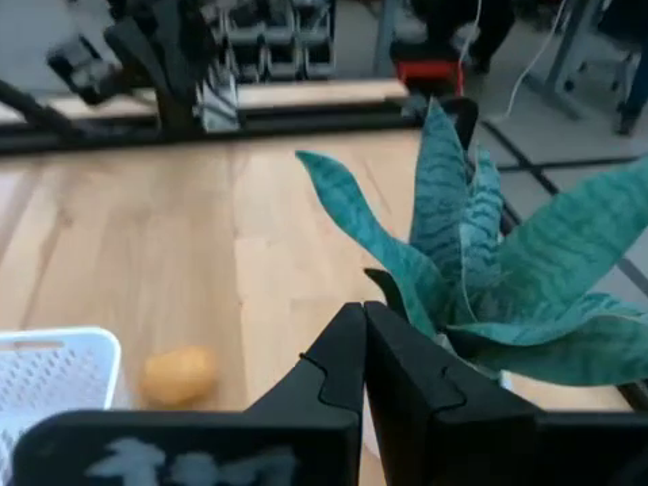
Determine whether the spot at [613, 100] is positioned at a distance of less than 200 inches from the camera. Return a boolean. true
How far into the scene is the spot at [490, 390], counting from the camera, in inches? 2.4 inches
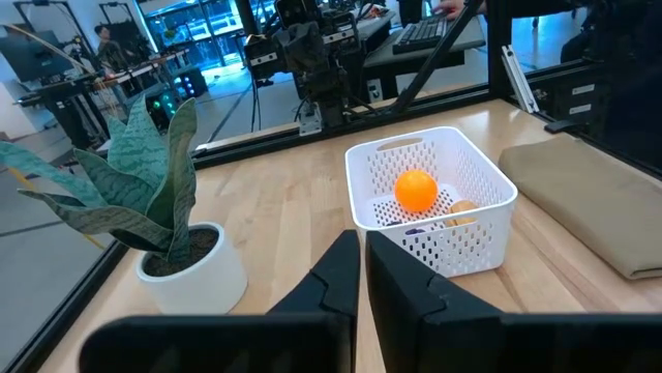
Determine whether the spot at [370, 68] is positioned at a distance of less than 60 inches from the camera. Return a boolean. true
How far into the scene is the spot at [534, 184], counting from the camera, in inches? 16.0 inches
